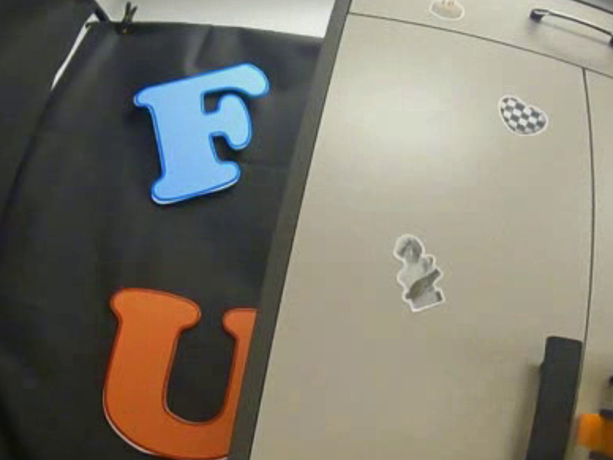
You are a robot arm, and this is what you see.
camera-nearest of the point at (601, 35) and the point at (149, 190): the point at (601, 35)
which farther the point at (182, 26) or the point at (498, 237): the point at (182, 26)
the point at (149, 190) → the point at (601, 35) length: 754 millimeters
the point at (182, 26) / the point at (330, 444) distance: 1072 millimeters
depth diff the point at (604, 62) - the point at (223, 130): -488 millimeters
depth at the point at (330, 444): 318 millimeters
